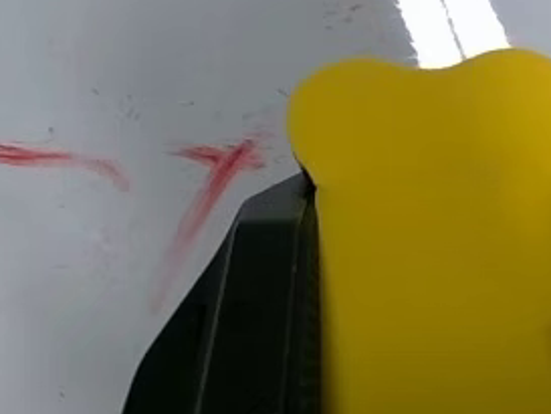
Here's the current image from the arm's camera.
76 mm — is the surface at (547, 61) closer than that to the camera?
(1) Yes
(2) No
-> 2
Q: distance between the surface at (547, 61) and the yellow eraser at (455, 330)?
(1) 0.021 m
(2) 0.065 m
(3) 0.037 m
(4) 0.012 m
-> 3
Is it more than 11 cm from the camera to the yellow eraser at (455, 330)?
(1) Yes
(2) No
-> 2
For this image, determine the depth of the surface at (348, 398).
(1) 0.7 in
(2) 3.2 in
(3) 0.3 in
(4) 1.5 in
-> 2
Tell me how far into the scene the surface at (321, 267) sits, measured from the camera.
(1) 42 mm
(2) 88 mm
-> 2
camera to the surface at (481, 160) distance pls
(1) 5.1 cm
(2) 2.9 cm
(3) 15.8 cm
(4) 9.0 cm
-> 4
